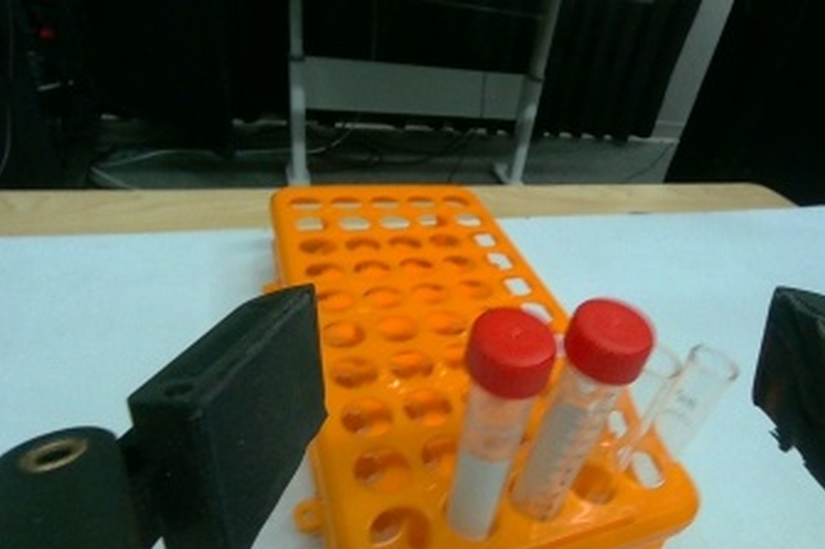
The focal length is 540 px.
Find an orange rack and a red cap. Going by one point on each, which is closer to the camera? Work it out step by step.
Orange rack: pixel (405, 252), depth ≈ 27.8 cm
Red cap: pixel (511, 353), depth ≈ 11.9 cm
Comparison: 11.9 < 27.8
Answer: red cap
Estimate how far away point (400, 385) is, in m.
0.20
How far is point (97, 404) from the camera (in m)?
0.23
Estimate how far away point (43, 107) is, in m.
1.19
